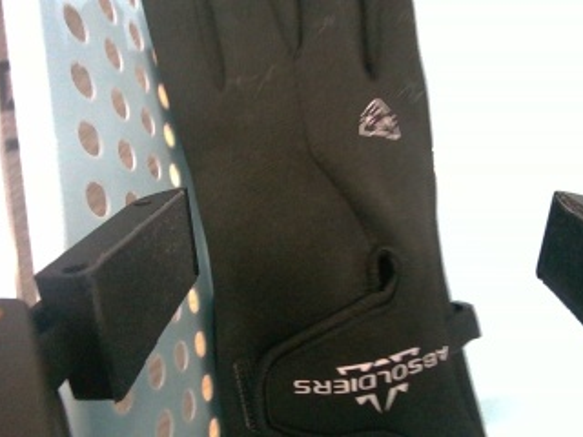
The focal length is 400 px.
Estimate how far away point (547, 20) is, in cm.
17.1
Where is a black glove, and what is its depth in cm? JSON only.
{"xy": [292, 75], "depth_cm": 13.0}
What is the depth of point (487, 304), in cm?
16.3
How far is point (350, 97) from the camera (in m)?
0.131
